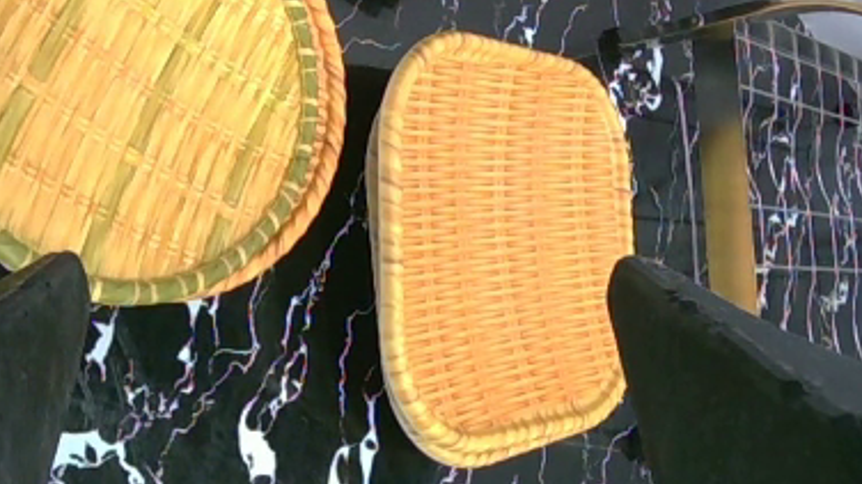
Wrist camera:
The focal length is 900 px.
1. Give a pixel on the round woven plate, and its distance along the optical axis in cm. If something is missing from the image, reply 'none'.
(99, 53), 33.3cm
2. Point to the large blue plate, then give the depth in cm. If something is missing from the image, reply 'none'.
none
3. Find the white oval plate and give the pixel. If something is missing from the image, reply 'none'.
none
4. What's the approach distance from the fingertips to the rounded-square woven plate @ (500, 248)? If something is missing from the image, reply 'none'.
18.3cm
